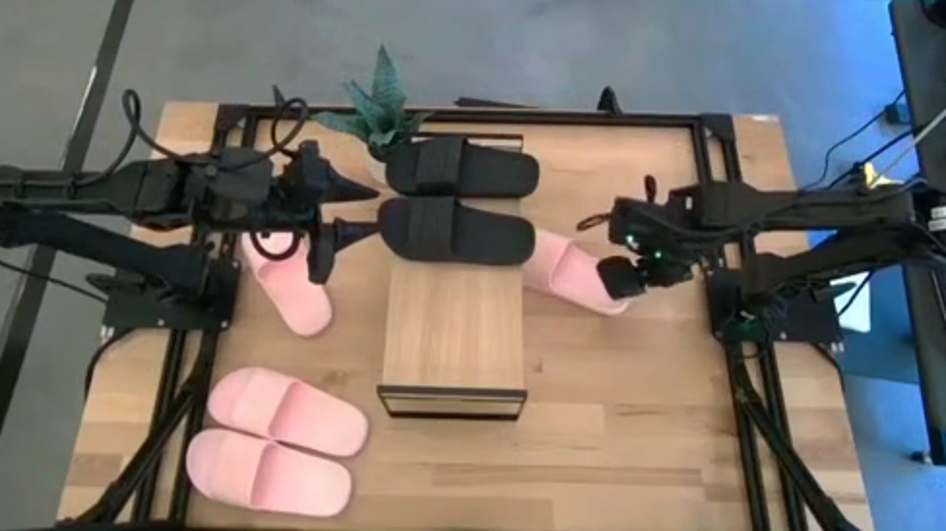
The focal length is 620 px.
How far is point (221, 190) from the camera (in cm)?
61.0
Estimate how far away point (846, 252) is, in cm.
80.7
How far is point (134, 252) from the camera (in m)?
0.869
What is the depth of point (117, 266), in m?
0.865
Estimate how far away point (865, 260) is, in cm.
78.0
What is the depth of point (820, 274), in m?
0.837
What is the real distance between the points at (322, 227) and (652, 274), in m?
0.481
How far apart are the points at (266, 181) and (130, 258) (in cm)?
29.8
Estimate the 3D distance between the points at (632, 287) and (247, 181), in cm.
54.6
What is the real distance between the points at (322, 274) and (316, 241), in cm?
3.8
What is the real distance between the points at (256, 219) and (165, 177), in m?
0.104
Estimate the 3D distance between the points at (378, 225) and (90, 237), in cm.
40.0
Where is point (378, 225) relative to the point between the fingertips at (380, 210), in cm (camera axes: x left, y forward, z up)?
-0.1, -2.4, -1.9
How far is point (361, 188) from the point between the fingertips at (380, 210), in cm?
3.6
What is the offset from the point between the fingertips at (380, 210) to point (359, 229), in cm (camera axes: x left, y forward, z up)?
2.0, -4.4, -2.4
